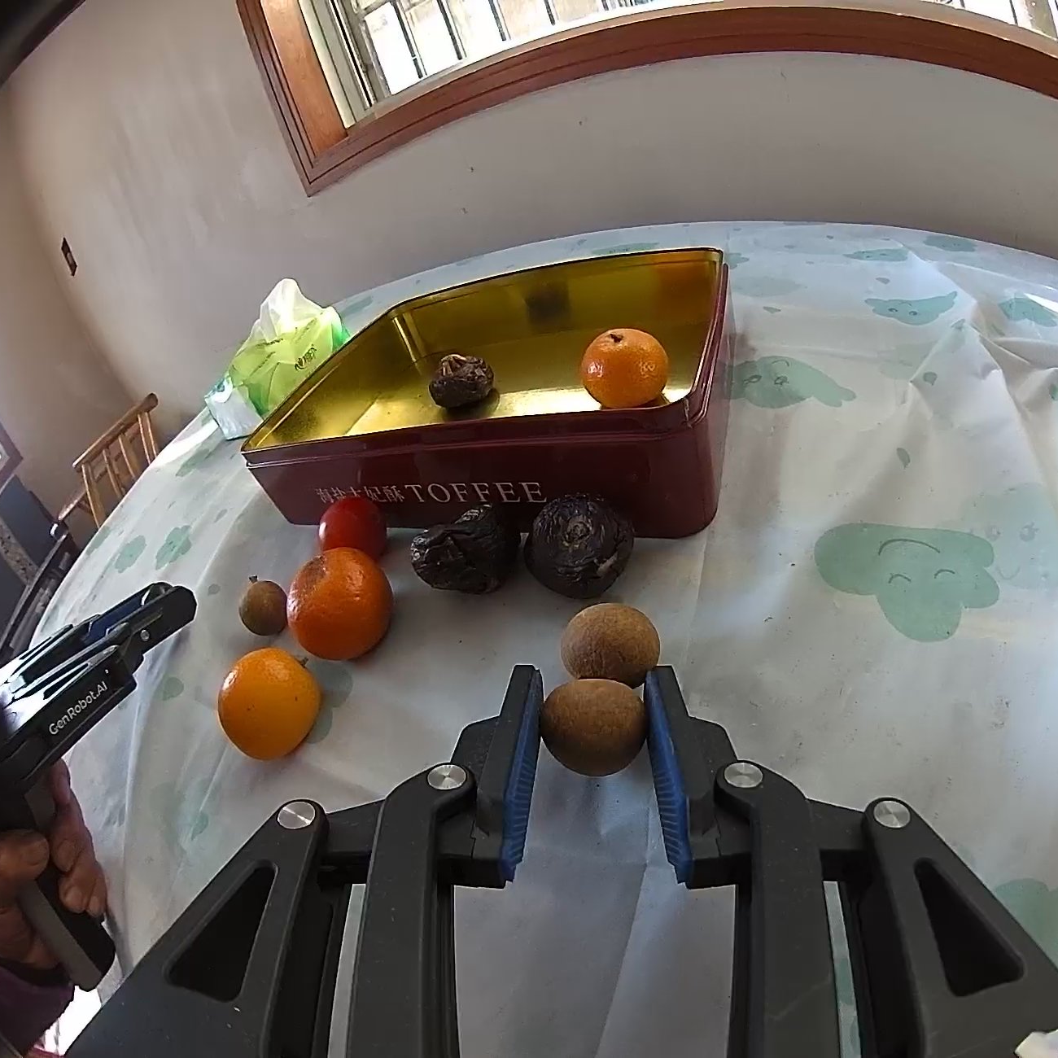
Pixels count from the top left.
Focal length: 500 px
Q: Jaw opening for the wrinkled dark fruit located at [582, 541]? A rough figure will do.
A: Around 32mm across.
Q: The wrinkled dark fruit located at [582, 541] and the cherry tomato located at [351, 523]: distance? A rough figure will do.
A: I get 101mm.
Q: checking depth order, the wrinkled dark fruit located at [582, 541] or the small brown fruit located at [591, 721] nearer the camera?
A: Pretty sure it's the small brown fruit.
